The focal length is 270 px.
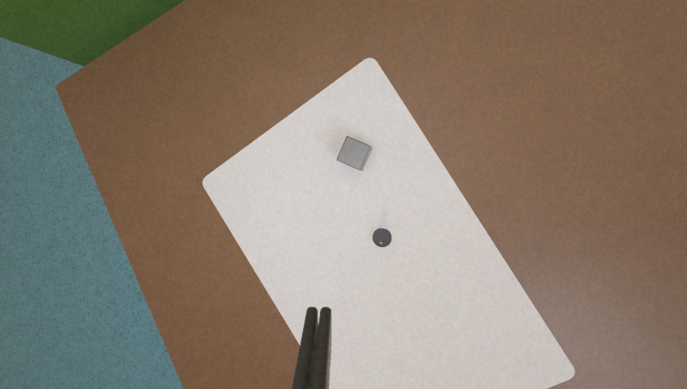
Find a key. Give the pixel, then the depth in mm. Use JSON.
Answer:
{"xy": [382, 234], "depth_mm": 382}

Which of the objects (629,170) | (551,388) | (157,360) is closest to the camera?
(629,170)

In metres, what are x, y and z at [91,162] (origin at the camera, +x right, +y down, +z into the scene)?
(-0.432, -0.055, 0.465)

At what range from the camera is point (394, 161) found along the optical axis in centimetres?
37.5

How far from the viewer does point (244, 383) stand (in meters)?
0.44

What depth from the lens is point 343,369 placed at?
16.16 inches

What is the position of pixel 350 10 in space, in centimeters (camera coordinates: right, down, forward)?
(0.9, -25.1, 37.2)

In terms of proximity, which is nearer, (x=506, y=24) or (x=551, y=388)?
(x=506, y=24)

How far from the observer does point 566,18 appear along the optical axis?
32.8 centimetres

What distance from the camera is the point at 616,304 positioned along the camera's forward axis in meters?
0.34

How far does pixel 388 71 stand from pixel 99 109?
18.81 inches

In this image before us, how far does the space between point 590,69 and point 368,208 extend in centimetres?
31.9

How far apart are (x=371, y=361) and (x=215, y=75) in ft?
1.60

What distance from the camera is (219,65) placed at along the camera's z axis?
0.41 metres

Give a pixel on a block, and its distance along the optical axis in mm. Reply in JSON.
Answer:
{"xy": [354, 153], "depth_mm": 350}

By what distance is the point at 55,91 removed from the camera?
1544 millimetres

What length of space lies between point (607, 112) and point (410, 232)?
0.904 feet

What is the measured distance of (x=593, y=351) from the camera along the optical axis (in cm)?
34.9

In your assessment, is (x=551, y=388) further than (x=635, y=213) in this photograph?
Yes
